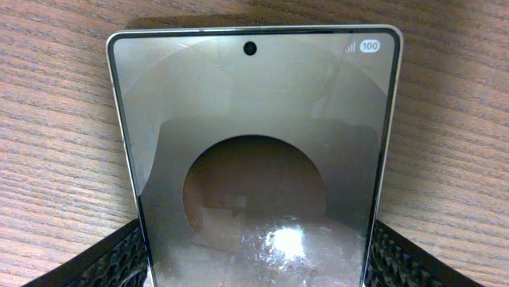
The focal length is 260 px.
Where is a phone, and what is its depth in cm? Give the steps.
Location: (255, 104)
Edges: (127, 158), (384, 155)
Size in pixels = sqrt((384 - 127)**2 + (158 - 155)**2) = 257 px
Real size ~ 8.3 cm
Depth = focal length * real size / size in pixels = 260 * 8.3 / 257 = 8.4 cm
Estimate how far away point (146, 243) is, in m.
0.094
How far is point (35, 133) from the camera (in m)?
0.084
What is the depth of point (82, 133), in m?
0.084
